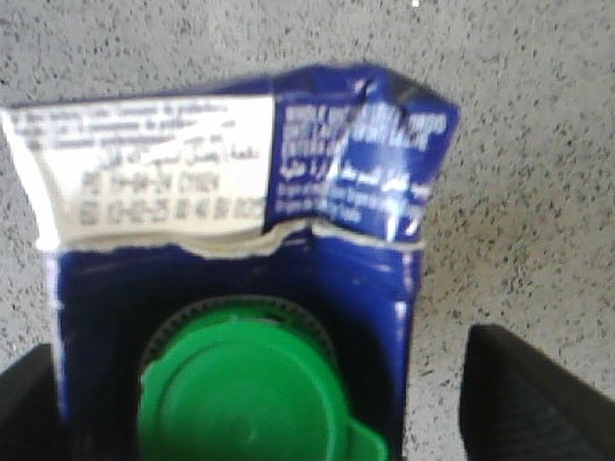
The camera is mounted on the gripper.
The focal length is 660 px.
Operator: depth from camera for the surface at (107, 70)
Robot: 30.7 cm
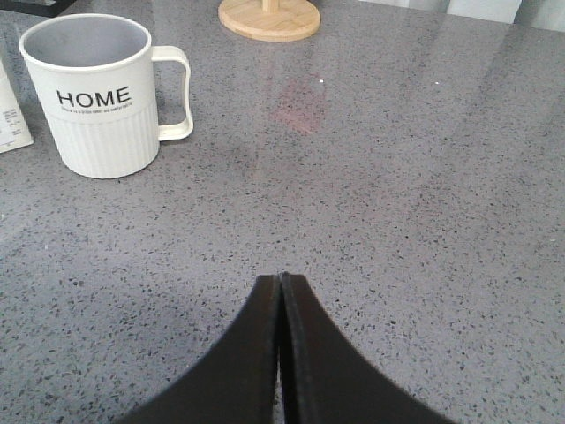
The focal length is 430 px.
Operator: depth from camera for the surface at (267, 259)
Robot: 30.1 cm
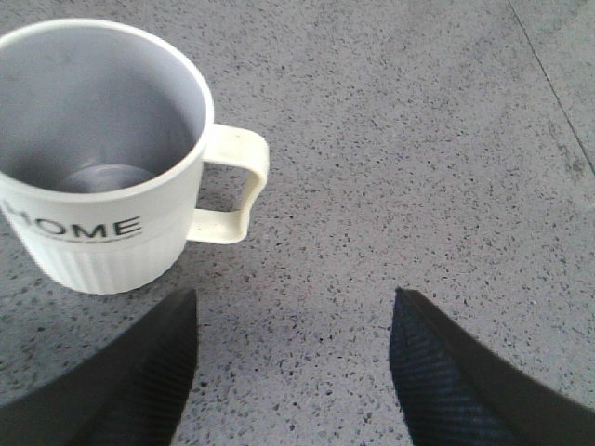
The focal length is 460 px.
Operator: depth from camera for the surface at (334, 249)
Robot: 26.8 cm
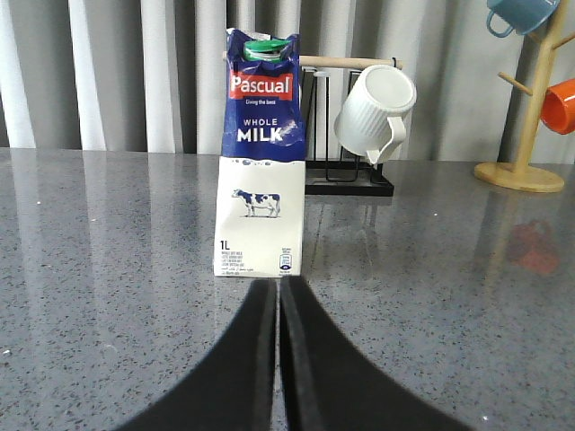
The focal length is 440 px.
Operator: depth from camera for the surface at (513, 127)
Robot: 80.3 cm
